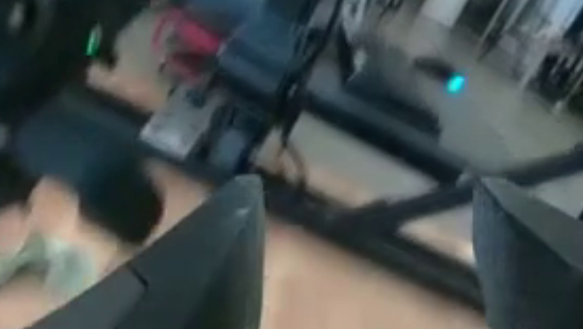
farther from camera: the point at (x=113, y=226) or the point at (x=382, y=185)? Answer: the point at (x=382, y=185)
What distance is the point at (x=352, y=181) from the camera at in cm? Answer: 84 centimetres
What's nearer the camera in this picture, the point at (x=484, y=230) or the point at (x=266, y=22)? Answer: the point at (x=484, y=230)
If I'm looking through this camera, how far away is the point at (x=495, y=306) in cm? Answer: 10 centimetres
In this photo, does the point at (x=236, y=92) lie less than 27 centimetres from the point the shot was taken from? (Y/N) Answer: N
